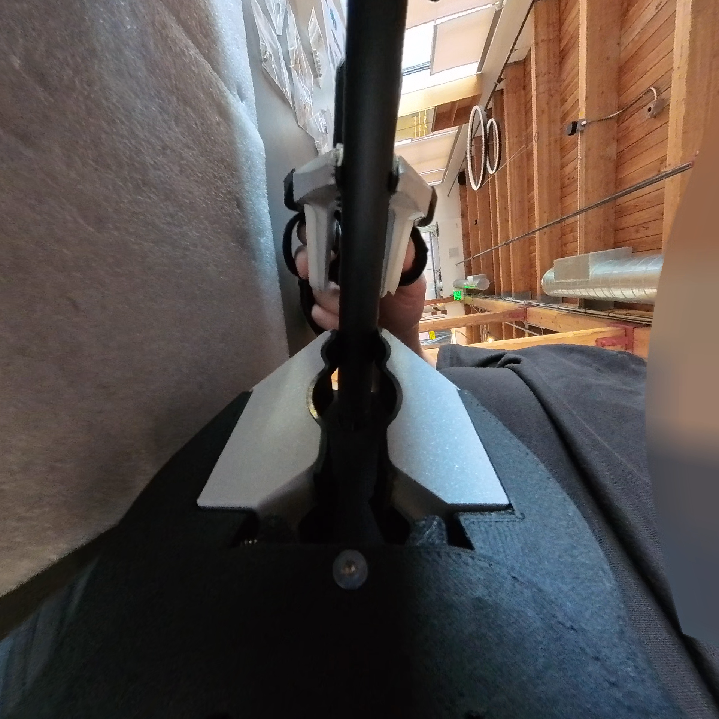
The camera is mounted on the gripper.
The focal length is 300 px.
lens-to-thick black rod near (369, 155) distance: 10 centimetres
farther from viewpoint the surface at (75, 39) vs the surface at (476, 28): the surface at (476, 28)
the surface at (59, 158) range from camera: 7 centimetres
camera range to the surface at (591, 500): 19 centimetres
